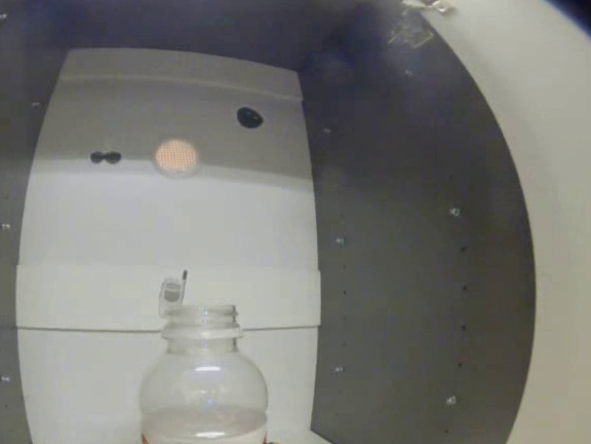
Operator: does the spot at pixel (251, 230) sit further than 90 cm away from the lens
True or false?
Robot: False
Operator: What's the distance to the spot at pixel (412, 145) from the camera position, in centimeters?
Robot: 28.6 cm
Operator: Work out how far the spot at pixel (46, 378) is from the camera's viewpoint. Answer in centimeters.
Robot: 23.2 cm
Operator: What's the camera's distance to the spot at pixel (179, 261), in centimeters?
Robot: 34.2 cm
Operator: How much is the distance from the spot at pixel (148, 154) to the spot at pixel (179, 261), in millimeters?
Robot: 155 mm
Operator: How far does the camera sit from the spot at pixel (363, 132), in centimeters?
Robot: 35.4 cm
